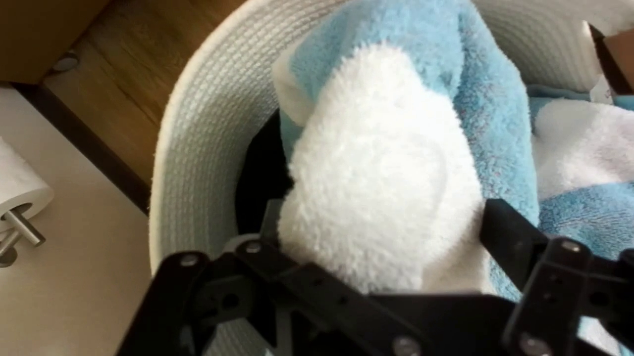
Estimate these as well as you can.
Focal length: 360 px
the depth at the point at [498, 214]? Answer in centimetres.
~14.8 cm
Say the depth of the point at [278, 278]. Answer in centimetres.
~9.4 cm
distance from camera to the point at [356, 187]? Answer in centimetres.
~13.1 cm
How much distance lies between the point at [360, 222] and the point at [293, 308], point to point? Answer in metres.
~0.047 m
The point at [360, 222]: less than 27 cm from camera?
yes
